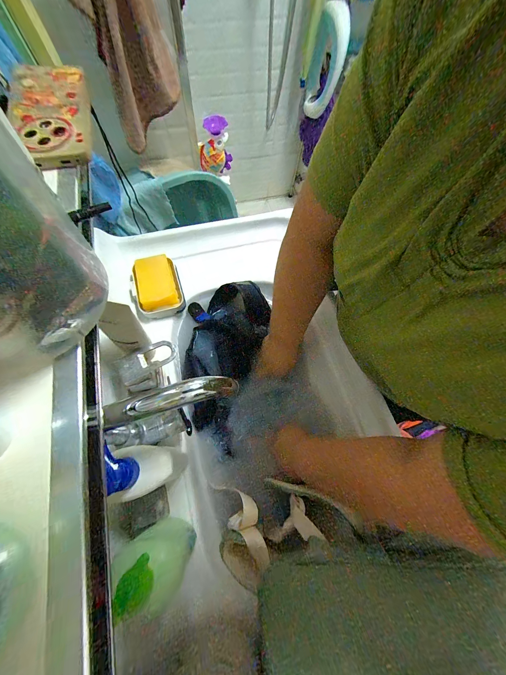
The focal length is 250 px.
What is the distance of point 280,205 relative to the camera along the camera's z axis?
1.737 m

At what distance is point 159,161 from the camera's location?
71.3 centimetres

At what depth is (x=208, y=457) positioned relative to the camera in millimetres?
463

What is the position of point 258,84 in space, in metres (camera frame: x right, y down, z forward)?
(0.022, -1.113, 1.090)

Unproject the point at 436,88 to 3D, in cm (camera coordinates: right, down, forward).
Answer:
(16.1, -21.9, 22.1)

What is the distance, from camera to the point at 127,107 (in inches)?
20.79

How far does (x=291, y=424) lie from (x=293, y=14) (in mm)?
1526

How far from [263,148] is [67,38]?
3.172 feet

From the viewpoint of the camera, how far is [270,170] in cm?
151.2

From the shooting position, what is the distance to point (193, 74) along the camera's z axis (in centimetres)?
97.7

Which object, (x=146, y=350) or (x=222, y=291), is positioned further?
(x=222, y=291)

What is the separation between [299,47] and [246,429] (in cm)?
159.4

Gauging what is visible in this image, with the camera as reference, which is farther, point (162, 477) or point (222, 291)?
point (222, 291)

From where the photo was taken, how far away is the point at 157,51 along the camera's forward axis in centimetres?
51.2

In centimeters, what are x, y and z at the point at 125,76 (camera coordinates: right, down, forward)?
(-24.3, -49.7, 46.6)

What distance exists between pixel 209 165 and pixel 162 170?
0.935ft

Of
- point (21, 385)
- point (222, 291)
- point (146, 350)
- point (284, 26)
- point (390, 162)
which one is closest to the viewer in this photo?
point (21, 385)

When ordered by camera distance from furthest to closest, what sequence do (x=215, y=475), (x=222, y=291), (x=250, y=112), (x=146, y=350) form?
(x=250, y=112)
(x=222, y=291)
(x=215, y=475)
(x=146, y=350)

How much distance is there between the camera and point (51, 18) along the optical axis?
57.7cm

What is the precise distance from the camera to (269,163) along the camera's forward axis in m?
1.477

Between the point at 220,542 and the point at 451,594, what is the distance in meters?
0.301

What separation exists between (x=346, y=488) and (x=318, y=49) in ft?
5.128

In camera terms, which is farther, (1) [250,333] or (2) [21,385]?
(1) [250,333]
